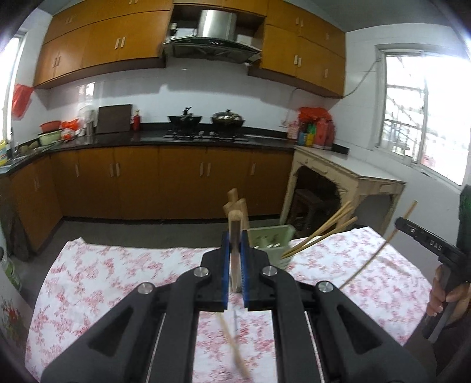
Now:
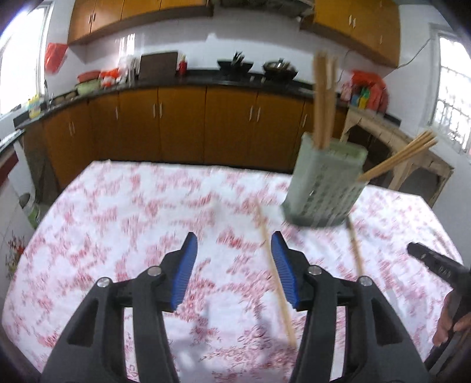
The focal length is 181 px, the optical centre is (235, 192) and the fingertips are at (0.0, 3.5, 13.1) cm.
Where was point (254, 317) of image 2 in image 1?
[217, 361]
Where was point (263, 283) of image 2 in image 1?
[219, 339]
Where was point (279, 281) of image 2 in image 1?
[230, 335]
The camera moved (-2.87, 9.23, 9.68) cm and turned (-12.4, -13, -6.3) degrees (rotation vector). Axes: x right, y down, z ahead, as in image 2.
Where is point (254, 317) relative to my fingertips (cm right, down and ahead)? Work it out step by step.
Same point in image 1: (217, 361)
Lens distortion: too large to triangulate
Depth by eye ≈ 17.6 cm
Right of the camera ≈ 2.2 cm
Down from the camera ≈ 14.7 cm
From the fingertips = (right, down, depth) - fingertips = (2.2, 14.7, 17.6) - (0.0, 3.5, 13.1) = (2.2, 11.2, 4.5) cm
Would the fingertips close on that exact spot? no
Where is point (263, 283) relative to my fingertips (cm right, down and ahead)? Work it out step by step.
Same point in image 1: (219, 339)
Lens distortion: too large to triangulate
Depth by eye ≈ 21.4 cm
Right of the camera ≈ 3.8 cm
Down from the camera ≈ 11.9 cm
From the fingertips = (right, down, depth) - fingertips = (3.8, 11.9, 21.4) - (0.0, 3.5, 13.1) = (3.8, 8.4, 8.3) cm
Would the fingertips close on that exact spot? no
